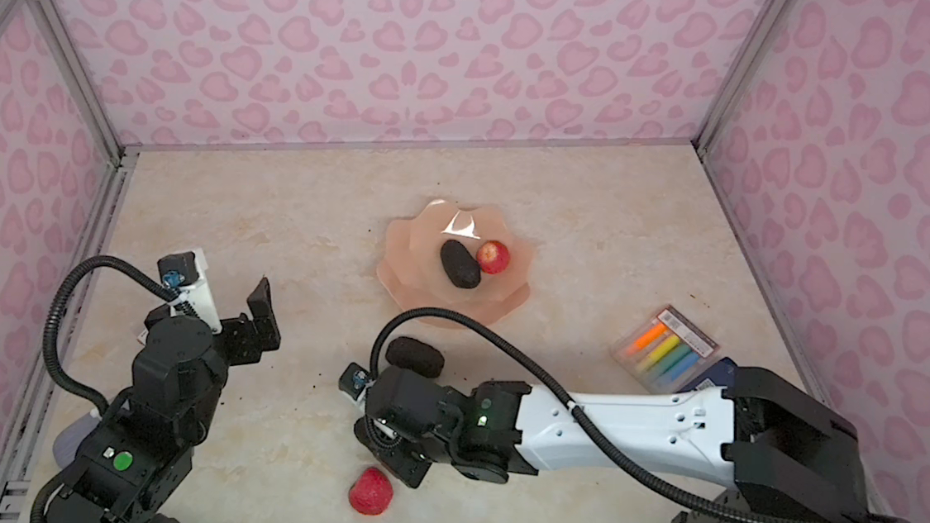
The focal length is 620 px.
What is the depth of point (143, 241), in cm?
109.9
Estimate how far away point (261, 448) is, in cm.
86.3
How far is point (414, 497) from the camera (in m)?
0.82
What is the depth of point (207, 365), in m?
0.54
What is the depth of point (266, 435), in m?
0.88
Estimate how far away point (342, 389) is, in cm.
72.5
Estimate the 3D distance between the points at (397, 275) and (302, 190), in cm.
28.1
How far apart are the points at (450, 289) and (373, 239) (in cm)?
16.6
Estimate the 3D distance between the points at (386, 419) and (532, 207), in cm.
62.4
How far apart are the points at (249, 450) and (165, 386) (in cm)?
40.0
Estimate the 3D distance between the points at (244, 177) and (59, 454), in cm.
55.7
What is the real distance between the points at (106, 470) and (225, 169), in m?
0.75
